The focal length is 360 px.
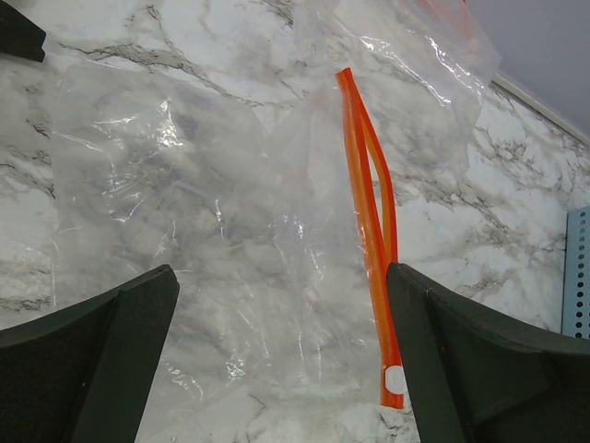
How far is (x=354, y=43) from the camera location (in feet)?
1.349

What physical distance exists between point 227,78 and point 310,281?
7.66 inches

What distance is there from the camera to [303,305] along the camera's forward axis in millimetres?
313

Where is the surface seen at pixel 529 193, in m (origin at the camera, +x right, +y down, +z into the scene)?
(0.345, -0.049, 0.534)

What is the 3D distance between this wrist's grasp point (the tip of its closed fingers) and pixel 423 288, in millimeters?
59

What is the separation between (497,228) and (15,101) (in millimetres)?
519

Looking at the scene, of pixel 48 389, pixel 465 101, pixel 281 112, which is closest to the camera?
pixel 48 389

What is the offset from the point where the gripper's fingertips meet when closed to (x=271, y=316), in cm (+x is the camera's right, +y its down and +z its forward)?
(-1.5, 5.5, 14.8)

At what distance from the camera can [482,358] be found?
75 mm

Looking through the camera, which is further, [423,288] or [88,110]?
[88,110]

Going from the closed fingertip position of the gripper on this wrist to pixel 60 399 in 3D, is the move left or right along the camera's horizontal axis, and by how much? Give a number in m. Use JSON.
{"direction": "left", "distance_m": 0.043}

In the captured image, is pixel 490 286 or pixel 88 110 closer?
pixel 88 110

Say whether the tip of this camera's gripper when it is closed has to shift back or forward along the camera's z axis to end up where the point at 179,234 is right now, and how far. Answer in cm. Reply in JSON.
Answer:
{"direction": "forward", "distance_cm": 12.4}

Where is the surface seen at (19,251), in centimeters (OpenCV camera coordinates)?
(-17.4, 1.6, 22.3)

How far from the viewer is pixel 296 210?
329 millimetres

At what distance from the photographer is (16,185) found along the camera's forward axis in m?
0.229

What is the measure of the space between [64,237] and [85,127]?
8.0cm

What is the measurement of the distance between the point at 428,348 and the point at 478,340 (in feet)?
0.102

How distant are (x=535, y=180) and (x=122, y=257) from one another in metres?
0.580

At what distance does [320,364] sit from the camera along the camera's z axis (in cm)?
31.0

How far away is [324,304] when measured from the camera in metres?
0.324

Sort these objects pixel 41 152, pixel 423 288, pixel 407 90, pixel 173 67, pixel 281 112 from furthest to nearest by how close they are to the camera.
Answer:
pixel 407 90
pixel 281 112
pixel 173 67
pixel 41 152
pixel 423 288

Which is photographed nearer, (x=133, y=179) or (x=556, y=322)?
(x=133, y=179)

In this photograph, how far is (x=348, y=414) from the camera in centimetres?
31.4

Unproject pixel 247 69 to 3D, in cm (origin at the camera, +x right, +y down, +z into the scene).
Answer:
(-4.7, -14.5, 33.2)

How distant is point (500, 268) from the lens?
46.2 centimetres

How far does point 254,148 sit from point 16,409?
10.86 inches
